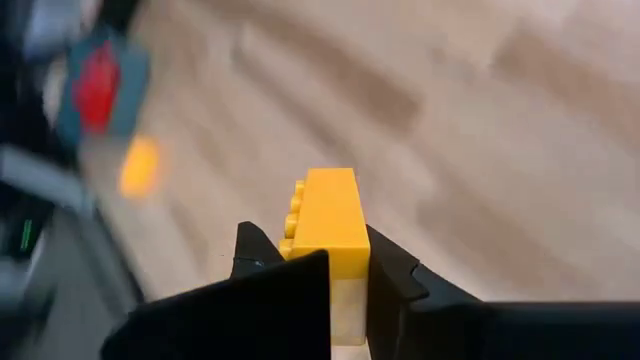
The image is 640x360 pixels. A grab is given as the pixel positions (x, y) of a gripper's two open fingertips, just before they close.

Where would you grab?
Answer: [[134, 196], [152, 141]]

